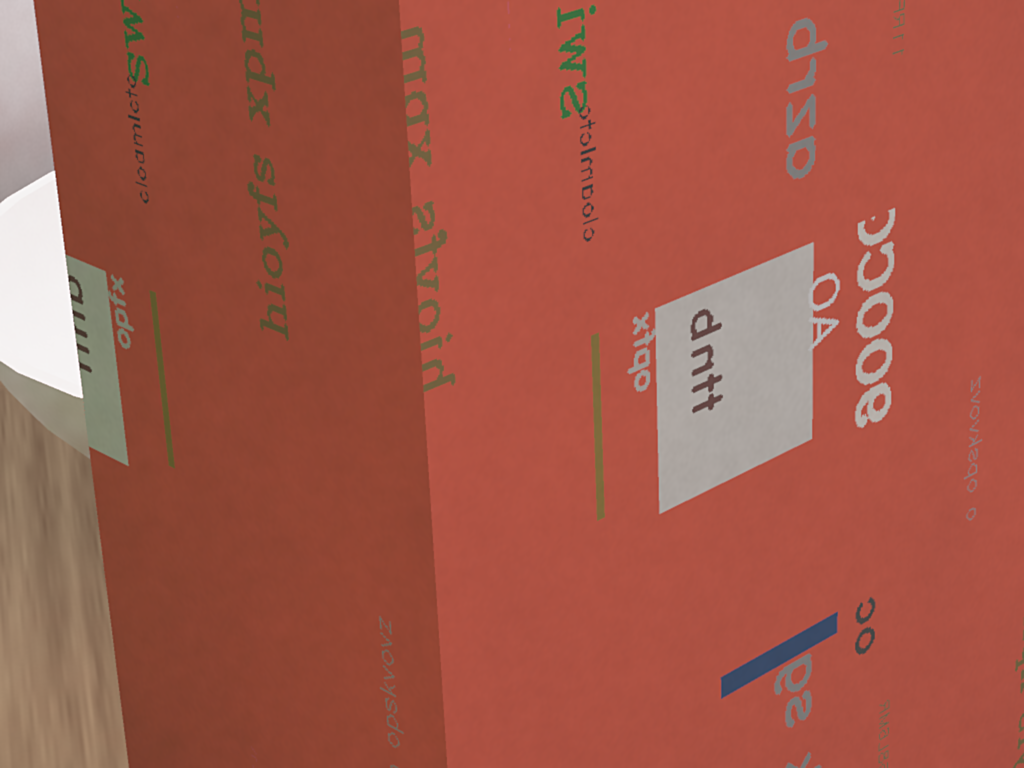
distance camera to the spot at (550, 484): 23.3 cm
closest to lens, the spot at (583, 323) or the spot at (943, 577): The spot at (583, 323)
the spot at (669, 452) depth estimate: 24.4 cm
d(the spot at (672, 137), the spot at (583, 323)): 1.9 cm
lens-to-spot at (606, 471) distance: 23.8 cm
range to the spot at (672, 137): 23.2 cm
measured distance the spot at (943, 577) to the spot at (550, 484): 6.9 cm
